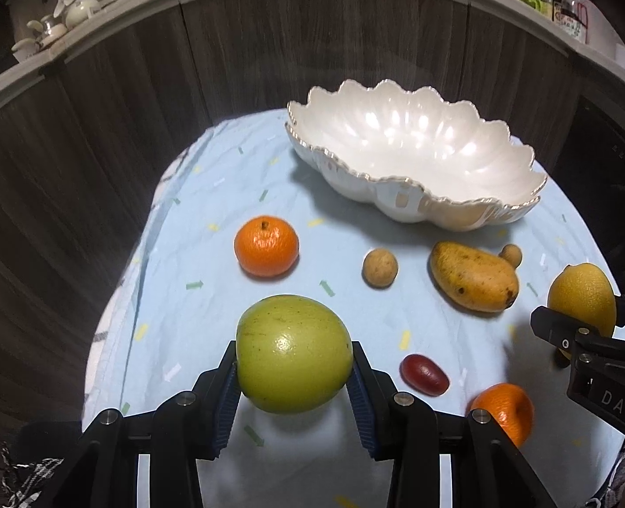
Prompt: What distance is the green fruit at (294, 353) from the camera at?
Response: 81 millimeters

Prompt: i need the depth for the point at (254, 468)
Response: 114 millimeters

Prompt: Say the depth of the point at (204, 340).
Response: 165 millimeters

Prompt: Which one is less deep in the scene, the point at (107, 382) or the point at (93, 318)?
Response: The point at (107, 382)

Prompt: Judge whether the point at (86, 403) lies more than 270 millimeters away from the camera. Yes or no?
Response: No

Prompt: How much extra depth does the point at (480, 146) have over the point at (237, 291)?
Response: 99 millimeters

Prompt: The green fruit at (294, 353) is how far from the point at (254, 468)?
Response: 97 millimeters

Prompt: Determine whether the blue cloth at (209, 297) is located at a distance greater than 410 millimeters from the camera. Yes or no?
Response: No

